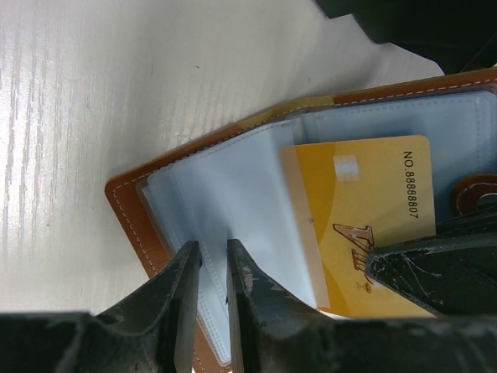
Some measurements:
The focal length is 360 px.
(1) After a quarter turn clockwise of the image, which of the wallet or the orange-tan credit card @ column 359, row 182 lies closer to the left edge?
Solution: The orange-tan credit card
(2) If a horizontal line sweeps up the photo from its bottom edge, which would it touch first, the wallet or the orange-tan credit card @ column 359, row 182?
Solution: The orange-tan credit card
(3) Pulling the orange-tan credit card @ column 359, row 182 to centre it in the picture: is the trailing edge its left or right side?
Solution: Right
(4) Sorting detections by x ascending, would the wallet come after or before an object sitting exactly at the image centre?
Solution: After
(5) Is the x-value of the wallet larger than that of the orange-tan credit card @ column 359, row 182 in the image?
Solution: Yes
